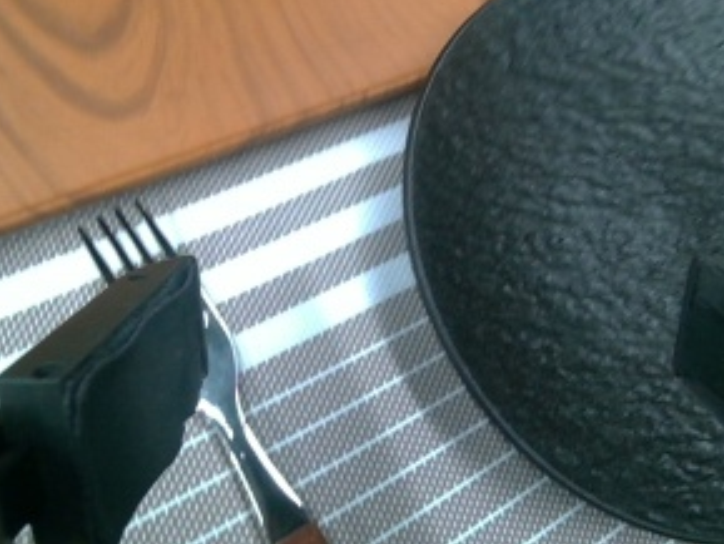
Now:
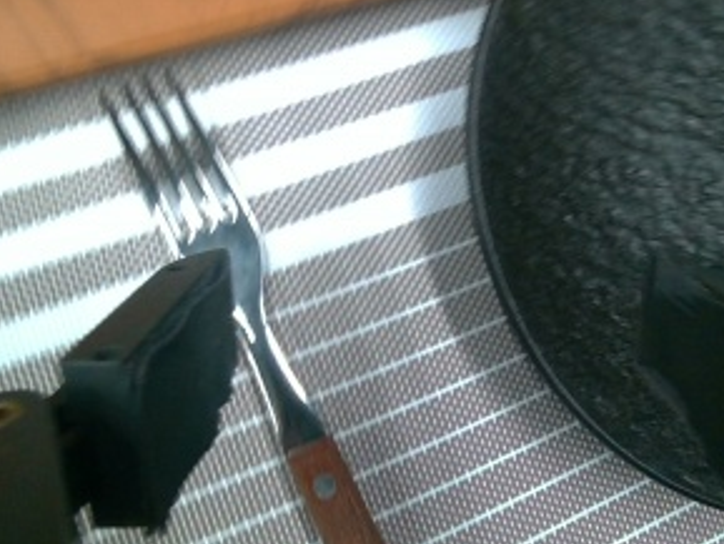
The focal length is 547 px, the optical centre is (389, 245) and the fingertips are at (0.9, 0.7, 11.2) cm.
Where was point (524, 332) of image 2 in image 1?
[481, 395]
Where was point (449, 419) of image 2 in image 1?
[426, 491]
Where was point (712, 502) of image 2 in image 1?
[681, 536]
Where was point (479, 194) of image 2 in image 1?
[424, 275]
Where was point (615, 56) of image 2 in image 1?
[526, 146]
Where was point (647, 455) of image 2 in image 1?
[612, 497]
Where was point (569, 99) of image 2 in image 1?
[492, 185]
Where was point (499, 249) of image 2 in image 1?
[448, 322]
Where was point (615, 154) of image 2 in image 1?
[539, 227]
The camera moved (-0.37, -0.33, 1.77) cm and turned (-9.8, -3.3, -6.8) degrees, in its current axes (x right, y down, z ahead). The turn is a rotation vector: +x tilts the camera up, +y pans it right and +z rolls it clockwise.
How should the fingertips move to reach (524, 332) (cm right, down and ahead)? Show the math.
Match in image 1: (481, 395)
Lens distortion: small
Corrected for the turn = (481, 395) rotated by (9.8, 3.3, 6.8) degrees = (498, 311)
Parallax in x = 498 - 524 = -26 px
Pixels from centre = 498 - 389 = 109 px
Depth = (focal length * move right - pixels from centre * move ahead) / parallax = (547 * (-0.37) - 109 * 1.77) / (-26) = (-202.39 - 192.93) / (-26) = -395.32 / (-26) = 15.2 cm
Right of the camera = (x - centre x) * depth / focal length = (524 - 389) * 15.2 / 547 = 3.8 cm
Down from the camera = (y - centre y) * depth / focal length = (332 - 245) * 15.2 / 547 = 2.4 cm
Offset = (right, down, depth) - fingertips = (3.8, 2.4, 15.2) - (0.9, 0.7, 11.2) = (2.9, 1.7, 4.0) cm
Would the fingertips close on that exact spot? no
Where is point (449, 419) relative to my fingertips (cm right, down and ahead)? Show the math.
Match in image 1: (426, 491)
Lens distortion: small
Corrected for the turn = (426, 491) rotated by (9.8, 3.3, 6.8) degrees = (432, 391)
Parallax in y = 391 - 419 = -28 px
Pixels from centre = 391 - 245 = 146 px
Depth = (focal length * move down - pixels from centre * move ahead) / parallax = (547 * (-0.33) - 146 * 1.77) / (-28) = (-180.51 - 258.42) / (-28) = -438.93 / (-28) = 15.7 cm
Right of the camera = (x - centre x) * depth / focal length = (449 - 389) * 15.7 / 547 = 1.7 cm
Down from the camera = (y - centre y) * depth / focal length = (419 - 245) * 15.7 / 547 = 5.0 cm
Offset = (right, down, depth) - fingertips = (1.7, 5.0, 15.7) - (0.9, 0.7, 11.2) = (0.8, 4.3, 4.5) cm
Would the fingertips close on that exact spot? no
